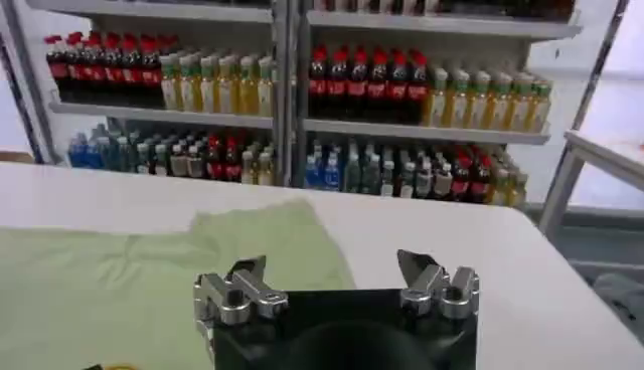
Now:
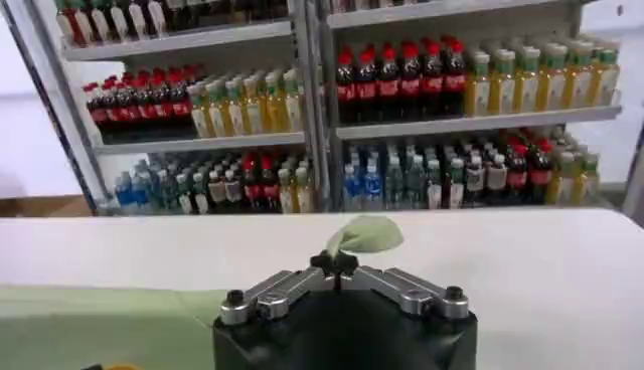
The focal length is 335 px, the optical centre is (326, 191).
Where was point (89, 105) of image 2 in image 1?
[48, 57]
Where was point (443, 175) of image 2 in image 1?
[396, 176]
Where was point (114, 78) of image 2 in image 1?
[80, 35]
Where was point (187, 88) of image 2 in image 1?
[160, 58]
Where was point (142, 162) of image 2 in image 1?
[101, 126]
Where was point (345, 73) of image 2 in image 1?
[318, 69]
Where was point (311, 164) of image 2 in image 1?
[275, 150]
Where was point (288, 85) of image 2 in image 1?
[262, 71]
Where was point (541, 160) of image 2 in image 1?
[482, 173]
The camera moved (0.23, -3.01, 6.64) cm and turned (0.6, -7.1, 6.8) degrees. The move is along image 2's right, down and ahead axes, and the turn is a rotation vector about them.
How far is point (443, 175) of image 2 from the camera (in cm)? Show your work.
Match in image 1: (396, 176)
Lens distortion: small
Corrected for the turn = (396, 176) rotated by (-0.6, 7.1, -6.8) degrees = (438, 168)
Shift in y = 168 − 175 = -7 px, too small to triangulate
Estimated depth ≈ 122.8 cm
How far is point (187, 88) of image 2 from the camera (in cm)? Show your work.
Match in image 1: (160, 58)
Lens distortion: small
Corrected for the turn = (160, 58) rotated by (-0.6, 7.1, -6.8) degrees = (196, 86)
Shift in x = 196 − 187 = 9 px, too small to triangulate
Estimated depth ≈ 120.3 cm
